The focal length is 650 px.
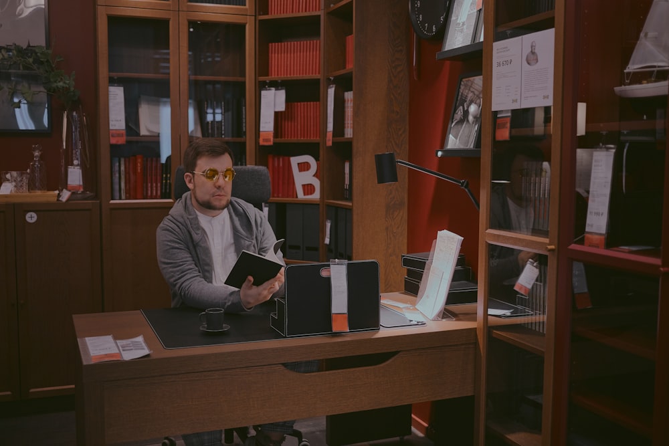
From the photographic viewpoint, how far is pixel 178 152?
158 inches

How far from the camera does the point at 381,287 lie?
11.2ft

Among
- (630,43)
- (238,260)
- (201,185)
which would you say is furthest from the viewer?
(201,185)

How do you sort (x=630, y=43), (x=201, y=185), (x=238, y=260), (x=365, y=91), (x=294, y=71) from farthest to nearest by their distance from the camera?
1. (x=294, y=71)
2. (x=365, y=91)
3. (x=201, y=185)
4. (x=238, y=260)
5. (x=630, y=43)

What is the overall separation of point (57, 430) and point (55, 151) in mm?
1671

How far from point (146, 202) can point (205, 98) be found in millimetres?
763

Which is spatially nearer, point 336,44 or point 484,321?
point 484,321

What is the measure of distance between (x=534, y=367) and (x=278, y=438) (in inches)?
39.1

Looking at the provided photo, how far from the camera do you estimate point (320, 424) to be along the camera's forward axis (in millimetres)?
3363

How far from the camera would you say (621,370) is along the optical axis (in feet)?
5.60

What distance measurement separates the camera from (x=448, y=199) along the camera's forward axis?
10.1 ft

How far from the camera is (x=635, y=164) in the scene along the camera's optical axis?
1642 millimetres

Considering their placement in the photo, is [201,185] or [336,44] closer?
[201,185]

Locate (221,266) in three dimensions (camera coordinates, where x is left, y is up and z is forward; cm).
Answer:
(47, -18, 271)

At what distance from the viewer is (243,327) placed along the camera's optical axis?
2242mm

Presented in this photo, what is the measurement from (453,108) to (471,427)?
1328 millimetres

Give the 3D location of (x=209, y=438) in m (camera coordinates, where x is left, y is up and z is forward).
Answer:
(0.44, -0.75, 2.27)

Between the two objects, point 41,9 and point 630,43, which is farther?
point 41,9

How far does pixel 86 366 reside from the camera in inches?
71.4

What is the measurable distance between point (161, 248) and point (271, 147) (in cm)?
186

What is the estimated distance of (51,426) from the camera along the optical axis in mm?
3463

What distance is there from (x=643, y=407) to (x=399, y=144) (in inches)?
80.7

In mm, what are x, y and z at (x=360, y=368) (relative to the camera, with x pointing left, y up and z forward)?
(-85, -479, 2145)
